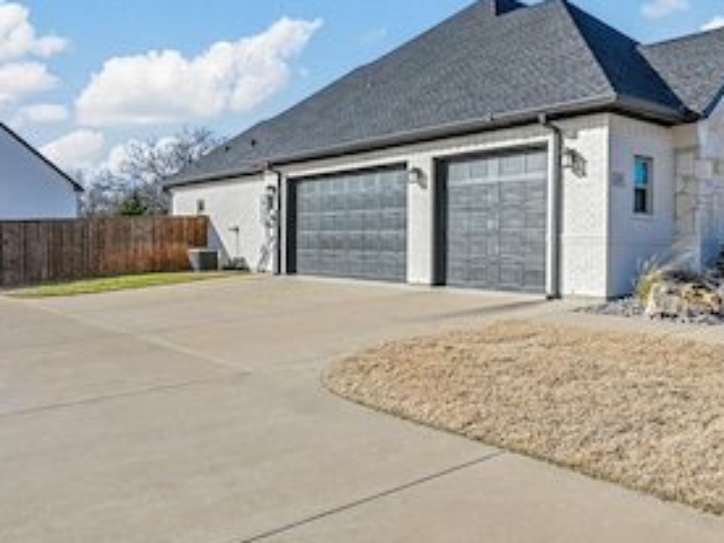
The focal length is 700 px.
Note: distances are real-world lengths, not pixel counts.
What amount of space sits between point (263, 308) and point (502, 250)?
4.69 metres

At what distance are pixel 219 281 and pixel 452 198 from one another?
692cm

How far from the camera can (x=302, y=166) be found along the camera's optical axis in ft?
63.3

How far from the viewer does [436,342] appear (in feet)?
27.0

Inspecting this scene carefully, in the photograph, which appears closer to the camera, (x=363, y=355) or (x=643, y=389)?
(x=643, y=389)

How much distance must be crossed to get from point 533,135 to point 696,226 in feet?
12.4

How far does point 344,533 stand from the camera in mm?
3645

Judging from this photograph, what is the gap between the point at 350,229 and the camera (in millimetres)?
17725

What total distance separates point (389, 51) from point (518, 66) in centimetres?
762

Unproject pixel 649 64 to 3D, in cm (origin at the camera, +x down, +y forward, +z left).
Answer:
(-463, 1486, -645)

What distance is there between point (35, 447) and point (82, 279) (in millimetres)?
17672

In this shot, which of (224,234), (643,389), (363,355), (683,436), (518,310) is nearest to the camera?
(683,436)

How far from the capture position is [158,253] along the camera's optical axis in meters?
23.8

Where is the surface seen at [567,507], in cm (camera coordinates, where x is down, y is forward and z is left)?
(130, 384, -116)

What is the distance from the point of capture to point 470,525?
3671mm

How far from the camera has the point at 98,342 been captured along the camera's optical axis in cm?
993

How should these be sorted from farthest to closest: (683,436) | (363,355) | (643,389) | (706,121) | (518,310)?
1. (706,121)
2. (518,310)
3. (363,355)
4. (643,389)
5. (683,436)

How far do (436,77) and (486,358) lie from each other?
36.7ft

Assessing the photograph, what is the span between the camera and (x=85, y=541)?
3759 millimetres

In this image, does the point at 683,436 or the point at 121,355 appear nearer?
the point at 683,436

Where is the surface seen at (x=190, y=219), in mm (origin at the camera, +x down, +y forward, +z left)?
(-1811, 24443, 5619)

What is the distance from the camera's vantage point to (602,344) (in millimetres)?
7622
